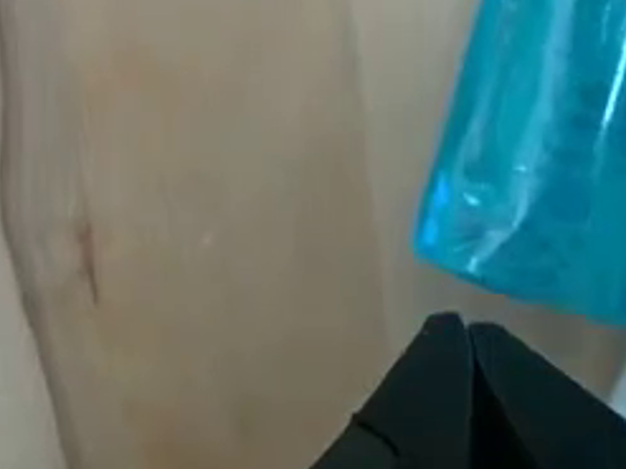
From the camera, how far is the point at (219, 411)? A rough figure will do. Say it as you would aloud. Thirteen centimetres
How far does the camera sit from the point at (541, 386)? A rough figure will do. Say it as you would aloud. Eight centimetres
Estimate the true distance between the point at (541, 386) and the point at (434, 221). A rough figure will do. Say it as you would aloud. Three centimetres
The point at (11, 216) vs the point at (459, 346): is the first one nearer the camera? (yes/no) No
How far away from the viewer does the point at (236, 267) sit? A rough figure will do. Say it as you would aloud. Thirteen centimetres
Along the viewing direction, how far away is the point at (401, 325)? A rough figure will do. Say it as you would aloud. Twelve centimetres
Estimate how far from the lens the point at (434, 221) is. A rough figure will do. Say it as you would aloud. Eleven centimetres
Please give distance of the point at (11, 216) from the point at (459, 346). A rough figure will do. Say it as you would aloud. Seven centimetres
